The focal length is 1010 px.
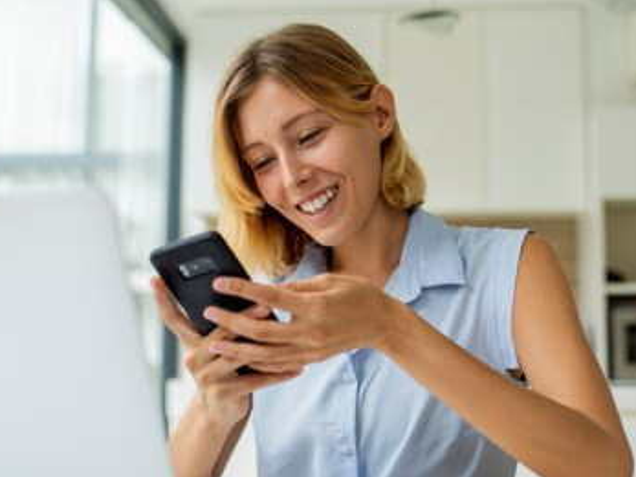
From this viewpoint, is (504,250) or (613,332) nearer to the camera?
(504,250)

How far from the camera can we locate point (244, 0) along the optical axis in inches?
185

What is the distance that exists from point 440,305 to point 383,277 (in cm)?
14

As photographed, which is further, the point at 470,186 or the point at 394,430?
the point at 470,186

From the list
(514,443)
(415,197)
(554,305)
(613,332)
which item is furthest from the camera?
(613,332)

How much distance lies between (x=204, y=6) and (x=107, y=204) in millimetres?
4247

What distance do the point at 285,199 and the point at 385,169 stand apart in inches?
8.2

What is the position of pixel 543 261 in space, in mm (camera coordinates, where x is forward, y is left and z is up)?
(1403, -317, -32)

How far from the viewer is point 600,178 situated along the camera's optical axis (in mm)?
4370

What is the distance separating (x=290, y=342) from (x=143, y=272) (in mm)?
3446

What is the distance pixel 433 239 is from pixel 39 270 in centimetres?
92

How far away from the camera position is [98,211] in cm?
67

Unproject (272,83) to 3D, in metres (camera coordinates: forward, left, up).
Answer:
(1.40, 0.06, 0.21)

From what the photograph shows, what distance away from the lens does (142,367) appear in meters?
0.67

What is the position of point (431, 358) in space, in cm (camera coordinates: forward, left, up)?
(107, -12, -13)

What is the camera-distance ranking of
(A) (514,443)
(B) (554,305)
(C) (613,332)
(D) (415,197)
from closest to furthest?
1. (A) (514,443)
2. (B) (554,305)
3. (D) (415,197)
4. (C) (613,332)

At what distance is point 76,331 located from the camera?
0.68 m

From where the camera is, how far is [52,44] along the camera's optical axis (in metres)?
3.83

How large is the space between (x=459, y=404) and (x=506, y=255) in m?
0.38

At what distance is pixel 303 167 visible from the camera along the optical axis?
1400 mm

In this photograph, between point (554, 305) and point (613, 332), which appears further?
point (613, 332)

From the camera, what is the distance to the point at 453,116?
184 inches

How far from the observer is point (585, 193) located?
15.0 ft
